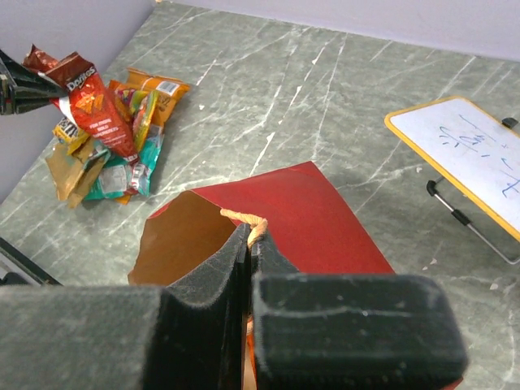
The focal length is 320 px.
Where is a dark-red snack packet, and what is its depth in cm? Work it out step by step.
Pixel: (91, 105)
Edges: (77, 125), (114, 100)
Size in the image = √((114 - 77)² + (125 - 100)²) = 45 px
True size ≈ 7.3 cm
Distance = focal length · true size / size in the image = 320 · 7.3 / 45 = 51.9 cm
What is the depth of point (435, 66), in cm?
57.9
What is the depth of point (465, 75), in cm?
55.6
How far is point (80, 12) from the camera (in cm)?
73.2
